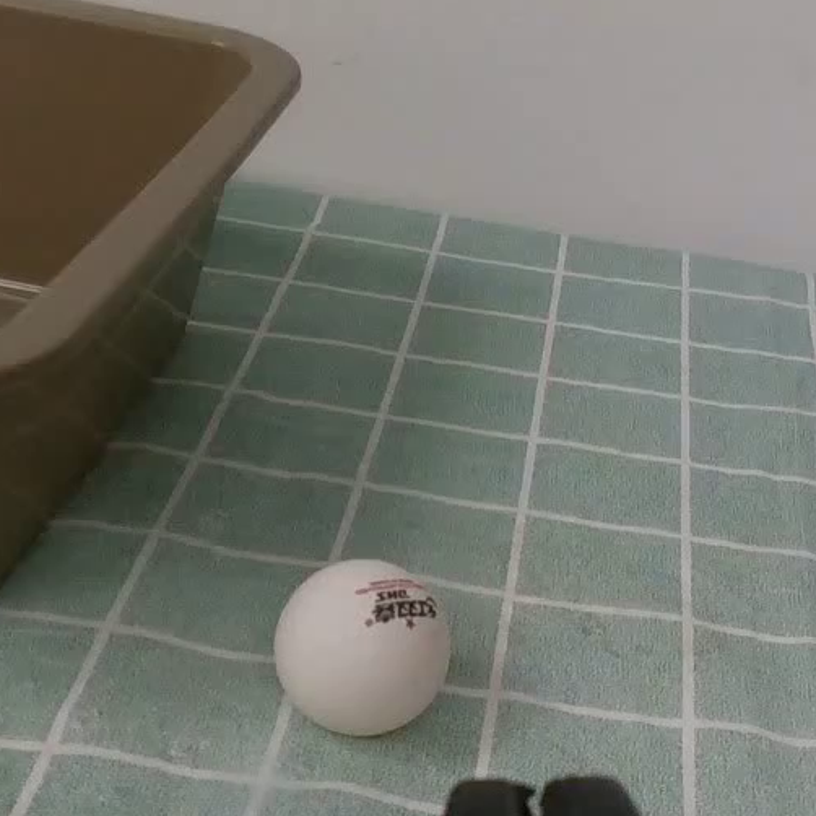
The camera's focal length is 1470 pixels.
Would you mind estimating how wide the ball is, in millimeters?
39
